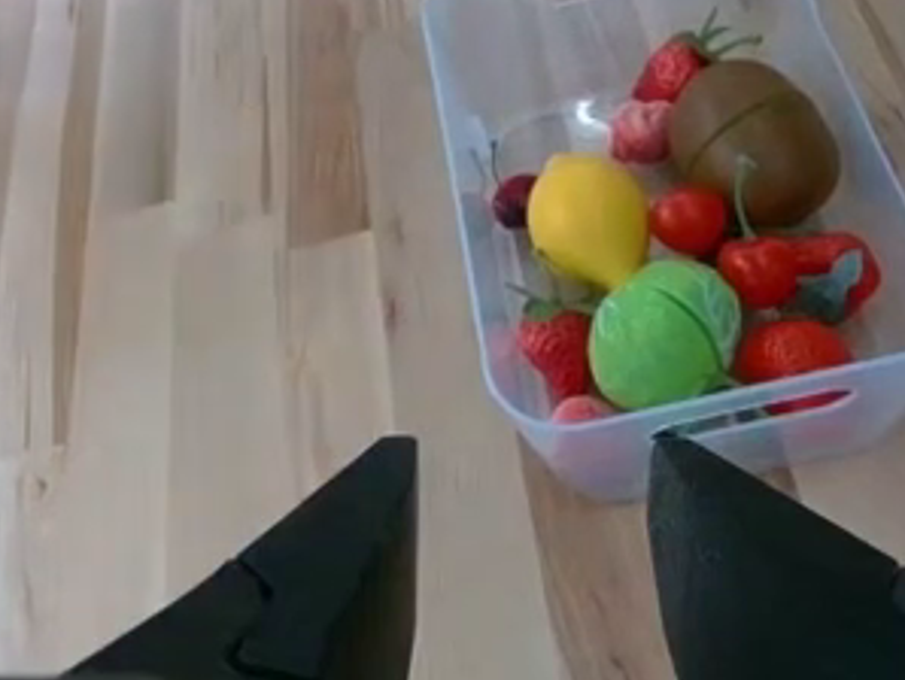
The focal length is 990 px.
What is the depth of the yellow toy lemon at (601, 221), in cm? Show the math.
True size ≈ 4.3 cm
Opposite edges: (533, 196), (647, 239)
Apparent size = √((647 − 533)² + (239 − 196)²) = 122 px
Depth = focal length × true size / apparent size = 990 × 4.3 / 122 = 34.9 cm
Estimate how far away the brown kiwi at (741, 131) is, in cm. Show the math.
True size ≈ 6.3 cm
Opposite edges: (682, 91), (831, 191)
Apparent size = √((831 − 682)² + (191 − 91)²) = 179 px
Depth = focal length × true size / apparent size = 990 × 6.3 / 179 = 34.8 cm
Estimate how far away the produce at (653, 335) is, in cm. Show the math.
True size ≈ 4.4 cm
Opposite edges: (593, 335), (736, 335)
Apparent size = 736 − 593 = 143 px
Depth = focal length × true size / apparent size = 990 × 4.4 / 143 = 30.5 cm
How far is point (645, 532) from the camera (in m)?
0.322
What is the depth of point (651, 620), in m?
0.308
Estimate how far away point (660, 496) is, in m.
0.103
